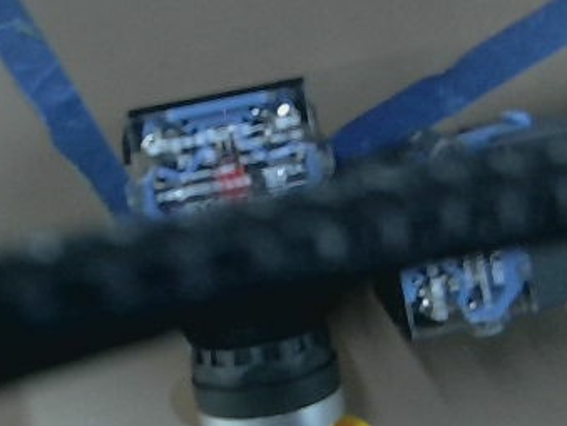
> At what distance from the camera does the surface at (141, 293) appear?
~0.156 m
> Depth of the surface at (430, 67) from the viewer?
~0.171 m
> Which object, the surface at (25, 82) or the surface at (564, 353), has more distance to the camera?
the surface at (564, 353)
